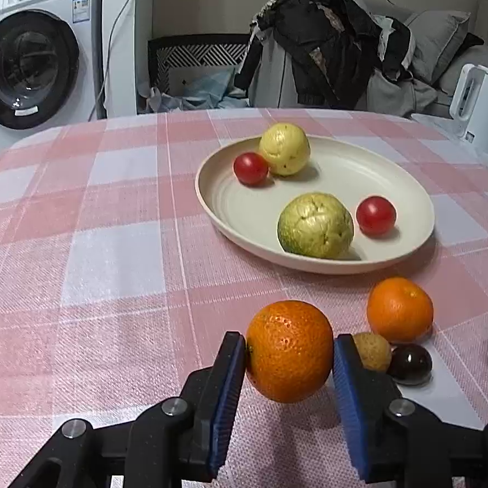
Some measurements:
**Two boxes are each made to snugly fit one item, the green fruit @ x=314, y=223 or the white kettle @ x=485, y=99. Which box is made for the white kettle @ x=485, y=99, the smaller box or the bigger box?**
The bigger box.

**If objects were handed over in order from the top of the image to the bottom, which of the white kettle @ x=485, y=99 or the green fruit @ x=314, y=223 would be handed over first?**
The white kettle.

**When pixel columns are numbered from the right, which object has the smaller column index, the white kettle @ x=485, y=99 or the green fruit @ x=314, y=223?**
The white kettle.

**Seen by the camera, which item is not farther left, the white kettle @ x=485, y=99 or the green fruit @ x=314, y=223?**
The white kettle.

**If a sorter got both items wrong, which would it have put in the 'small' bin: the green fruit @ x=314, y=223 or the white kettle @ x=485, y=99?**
The white kettle.

